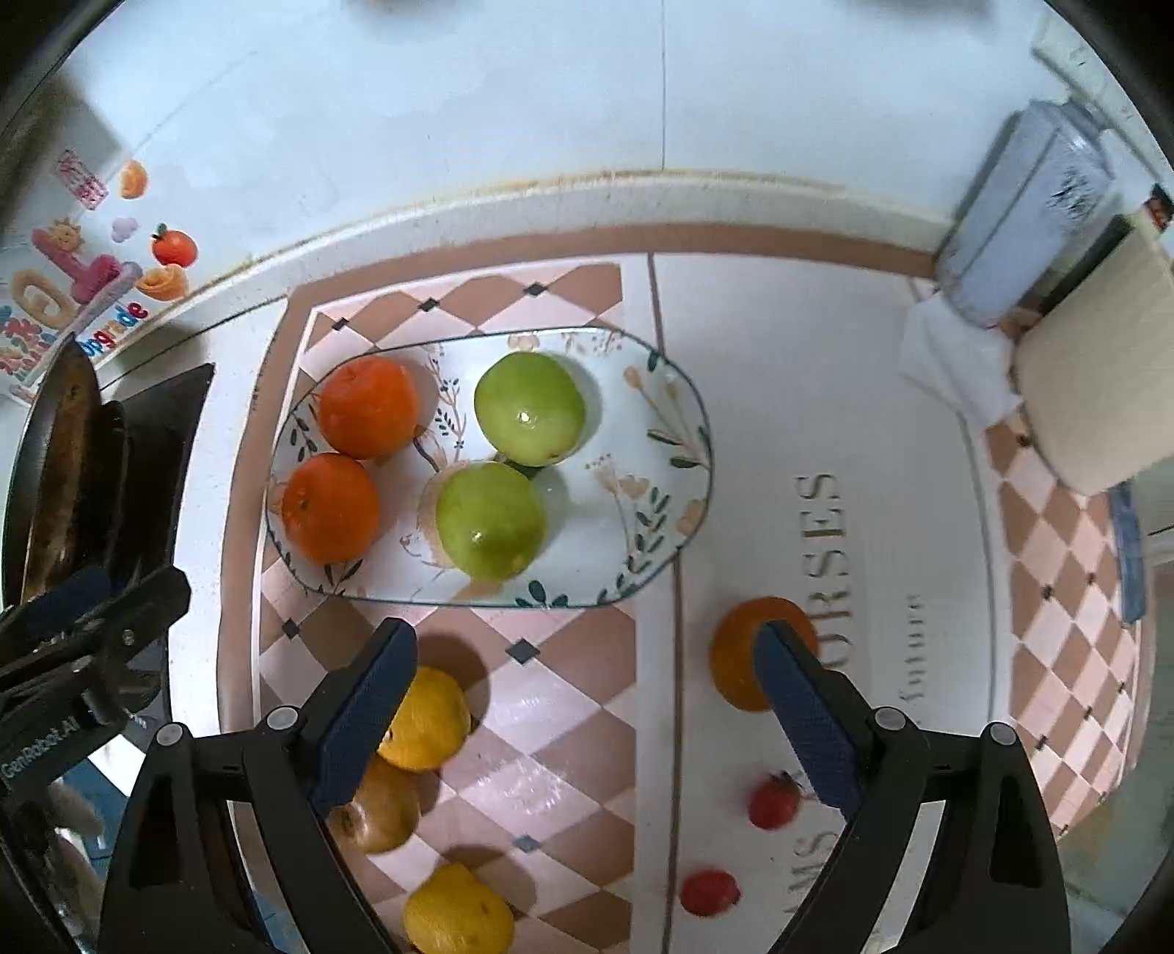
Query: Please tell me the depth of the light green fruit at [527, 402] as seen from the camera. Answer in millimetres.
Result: 212
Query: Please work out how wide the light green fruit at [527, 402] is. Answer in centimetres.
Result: 5.8
